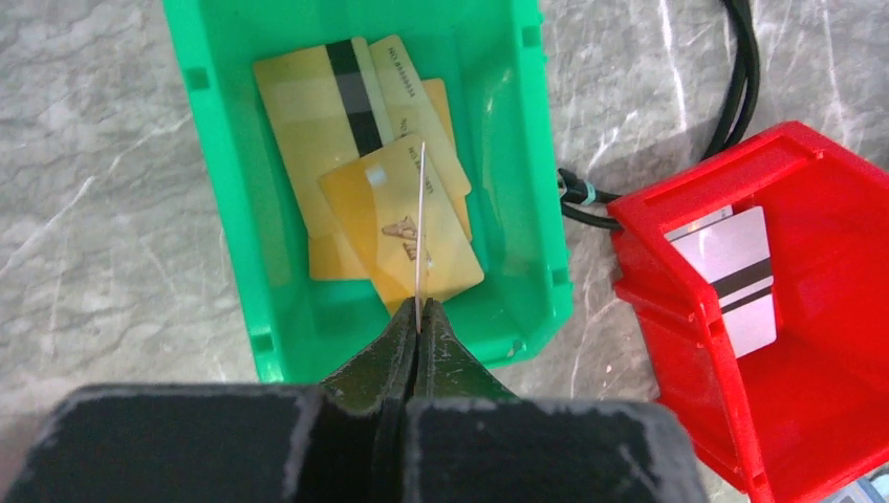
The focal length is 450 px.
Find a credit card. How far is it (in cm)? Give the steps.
Pixel: (396, 73)
Endpoints: (378, 42), (460, 207)
Apparent size = √((460 - 378)² + (207 - 42)²) = 184 px
Actual size ≈ 8.8 cm
Depth = focal length · actual size / apparent size = 450 · 8.8 / 184 = 21.5 cm
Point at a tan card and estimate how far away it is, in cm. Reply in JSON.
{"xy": [371, 193], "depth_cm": 22.0}
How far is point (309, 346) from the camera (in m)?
0.206
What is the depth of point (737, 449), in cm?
21.8
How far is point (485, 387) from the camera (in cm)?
7.9
